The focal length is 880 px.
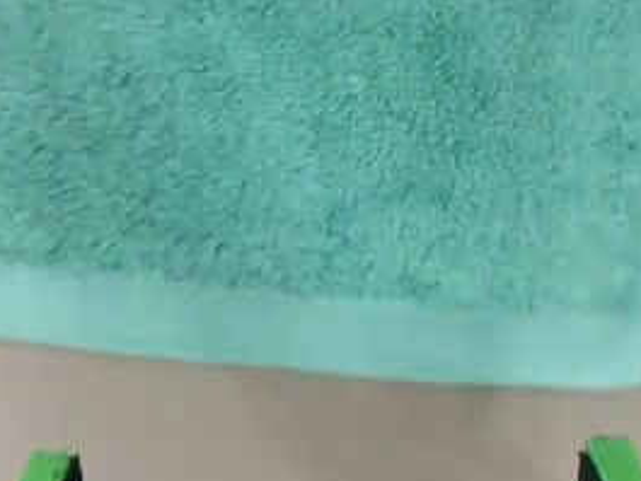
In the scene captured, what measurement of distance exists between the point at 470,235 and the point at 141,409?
3.57 inches

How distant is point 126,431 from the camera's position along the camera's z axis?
0.213 metres

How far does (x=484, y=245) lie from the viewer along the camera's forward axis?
19.9 centimetres

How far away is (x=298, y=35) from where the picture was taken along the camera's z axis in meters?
0.197

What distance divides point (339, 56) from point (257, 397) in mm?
83

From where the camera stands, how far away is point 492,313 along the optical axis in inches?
7.95

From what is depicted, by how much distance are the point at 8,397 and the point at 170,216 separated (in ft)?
0.214

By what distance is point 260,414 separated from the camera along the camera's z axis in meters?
0.210

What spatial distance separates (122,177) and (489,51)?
0.298ft

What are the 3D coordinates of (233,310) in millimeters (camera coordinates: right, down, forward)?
(-21, 17, 207)

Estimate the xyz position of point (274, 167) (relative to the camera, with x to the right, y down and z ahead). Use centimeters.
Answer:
(-1.1, -1.7, 20.1)

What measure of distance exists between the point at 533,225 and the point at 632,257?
0.084 ft

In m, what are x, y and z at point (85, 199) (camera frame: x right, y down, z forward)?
(-0.056, -0.010, 0.206)

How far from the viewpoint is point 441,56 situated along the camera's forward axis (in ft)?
0.645

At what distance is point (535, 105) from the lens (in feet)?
0.643

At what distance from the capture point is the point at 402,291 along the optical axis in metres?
0.203

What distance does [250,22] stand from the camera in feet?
0.646

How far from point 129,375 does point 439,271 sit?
0.079 m
